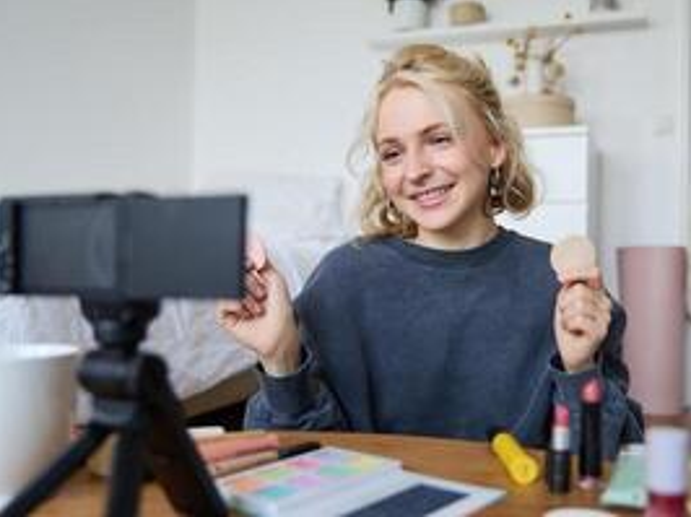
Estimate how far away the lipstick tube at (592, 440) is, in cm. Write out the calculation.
Edge pixels: (588, 380), (590, 488)
Physical size ~ 6.6 cm
Apparent size = sqrt((590 - 588)**2 + (488 - 380)**2) = 108 px
Focal length ~ 800 px
Depth = focal length * physical size / apparent size = 800 * 6.6 / 108 = 48.9 cm
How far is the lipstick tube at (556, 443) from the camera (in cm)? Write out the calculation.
Edge pixels: (558, 404), (558, 494)
Physical size ~ 5.4 cm
Apparent size = 494 - 404 = 90 px
Depth = focal length * physical size / apparent size = 800 * 5.4 / 90 = 48.0 cm
